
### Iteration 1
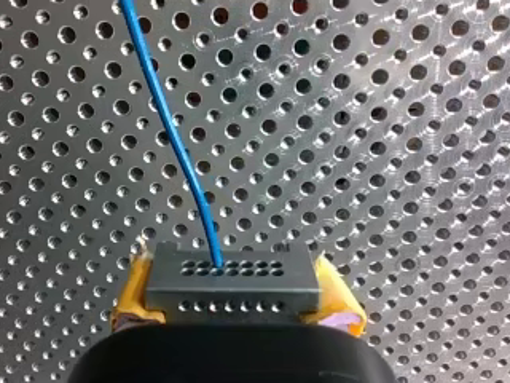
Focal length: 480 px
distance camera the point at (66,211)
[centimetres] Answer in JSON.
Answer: {"estimate_cm": 28.8}

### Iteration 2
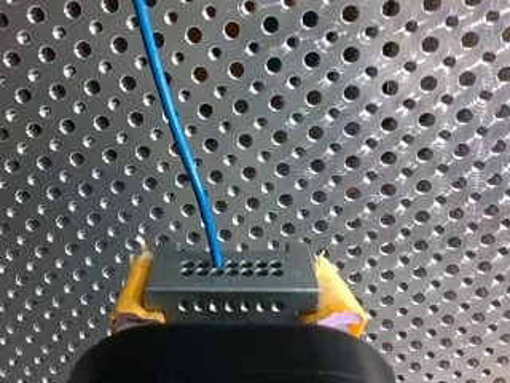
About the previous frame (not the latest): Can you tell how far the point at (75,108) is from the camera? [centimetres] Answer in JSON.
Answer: {"estimate_cm": 26.2}
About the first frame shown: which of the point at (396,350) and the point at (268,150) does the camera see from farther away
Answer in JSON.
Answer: {"estimate": "point at (396,350)"}
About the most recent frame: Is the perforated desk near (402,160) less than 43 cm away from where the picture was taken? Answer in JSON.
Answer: {"estimate": true}
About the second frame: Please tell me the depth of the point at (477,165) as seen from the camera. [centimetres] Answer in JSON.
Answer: {"estimate_cm": 28.9}
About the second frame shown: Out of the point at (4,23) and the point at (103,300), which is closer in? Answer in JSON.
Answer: {"estimate": "point at (4,23)"}
